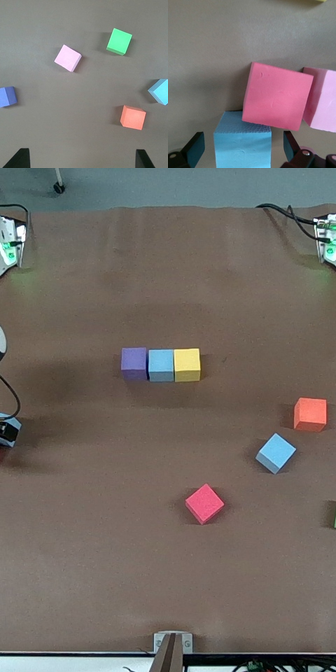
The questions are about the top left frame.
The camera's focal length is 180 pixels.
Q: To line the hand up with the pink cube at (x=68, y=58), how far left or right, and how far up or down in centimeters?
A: left by 7.1 / up by 12.9
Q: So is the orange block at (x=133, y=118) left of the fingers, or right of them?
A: right
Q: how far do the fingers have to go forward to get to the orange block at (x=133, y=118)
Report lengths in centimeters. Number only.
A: 40.6
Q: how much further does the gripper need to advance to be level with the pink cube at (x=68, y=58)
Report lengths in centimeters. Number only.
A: 41.0
